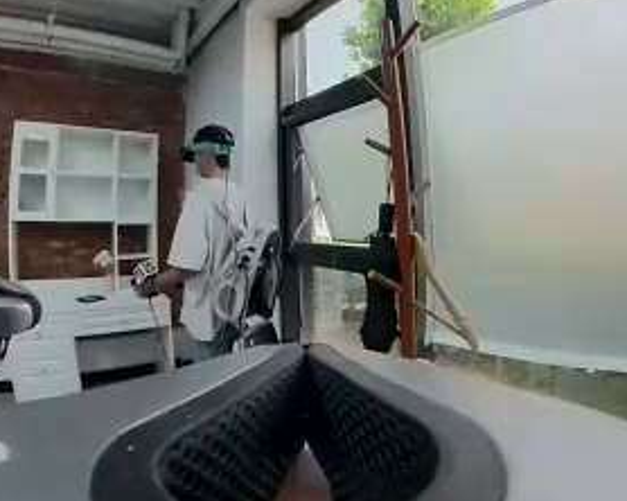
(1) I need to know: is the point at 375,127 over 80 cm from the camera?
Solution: yes
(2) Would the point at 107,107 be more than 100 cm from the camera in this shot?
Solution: yes
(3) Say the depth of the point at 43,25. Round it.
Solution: 159 cm
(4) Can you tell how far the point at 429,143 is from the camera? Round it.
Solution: 134 cm
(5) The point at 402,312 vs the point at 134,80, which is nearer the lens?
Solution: the point at 402,312
